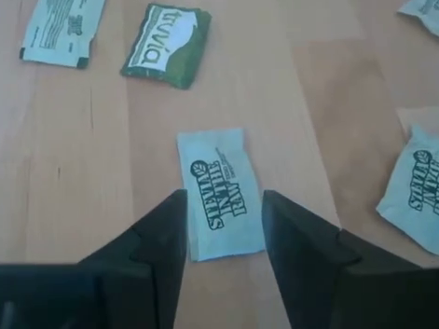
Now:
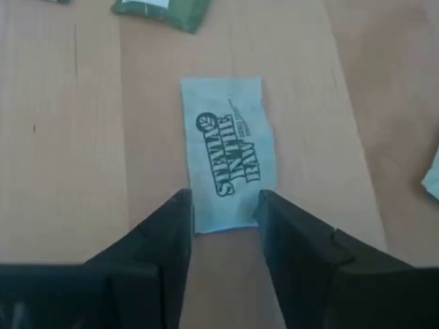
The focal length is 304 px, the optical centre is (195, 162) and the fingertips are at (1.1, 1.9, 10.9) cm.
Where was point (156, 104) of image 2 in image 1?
[158, 154]
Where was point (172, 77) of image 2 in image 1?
[170, 129]
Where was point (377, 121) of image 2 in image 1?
[339, 159]
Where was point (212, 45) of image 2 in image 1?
[202, 101]
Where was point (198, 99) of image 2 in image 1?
[192, 148]
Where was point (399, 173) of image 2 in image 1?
[358, 201]
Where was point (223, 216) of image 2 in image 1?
[215, 246]
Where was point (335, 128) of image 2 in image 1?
[304, 166]
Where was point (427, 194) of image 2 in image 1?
[380, 218]
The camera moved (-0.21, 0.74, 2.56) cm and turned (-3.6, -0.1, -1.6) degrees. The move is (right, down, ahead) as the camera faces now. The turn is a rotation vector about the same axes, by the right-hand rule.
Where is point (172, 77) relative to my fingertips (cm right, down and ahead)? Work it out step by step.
Match in image 1: (170, 129)
Lens distortion: small
Without the rotation = (170, 129) rotated by (3.6, 0.1, 1.6) degrees = (172, 109)
Disparity in y = 109 - 77 = 32 px
Pixels from centre = 109 - 162 = -53 px
Depth = (focal length × move down - pixels from centre × move ahead) / disparity = (304 × 0.74 - (-53) × 2.56) / 32 = (224.96 - (-135.68)) / 32 = 360.64 / 32 = 11.3 cm
Right of the camera = (x - centre x) × depth / focal length = (172 - 195) × 11.3 / 304 = -0.9 cm
Down from the camera = (y - centre y) × depth / focal length = (77 - 162) × 11.3 / 304 = -3.2 cm
Offset = (right, down, depth) - fingertips = (-0.9, -3.2, 11.3) - (1.1, 1.9, 10.9) = (-2.0, -5.1, 0.4) cm
If I closed now, would that point be between the fingertips? no
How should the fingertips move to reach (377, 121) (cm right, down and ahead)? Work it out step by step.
Match in image 1: (339, 159)
Lens distortion: small
Without the rotation = (339, 159) rotated by (3.6, 0.1, 1.6) degrees = (340, 144)
Disparity in x = 340 - 377 = -37 px
Pixels from centre = 340 - 195 = 145 px
Depth = (focal length × move right - pixels from centre × move ahead) / disparity = (304 × (-0.21) - 145 × 2.56) / (-37) = (-63.84 - 371.2) / (-37) = -435.04 / (-37) = 11.8 cm
Right of the camera = (x - centre x) × depth / focal length = (377 - 195) × 11.8 / 304 = 7.1 cm
Down from the camera = (y - centre y) × depth / focal length = (121 - 162) × 11.8 / 304 = -1.6 cm
Offset = (right, down, depth) - fingertips = (7.1, -1.6, 11.8) - (1.1, 1.9, 10.9) = (6.0, -3.5, 0.9) cm
If I closed now, would that point be between the fingertips? no
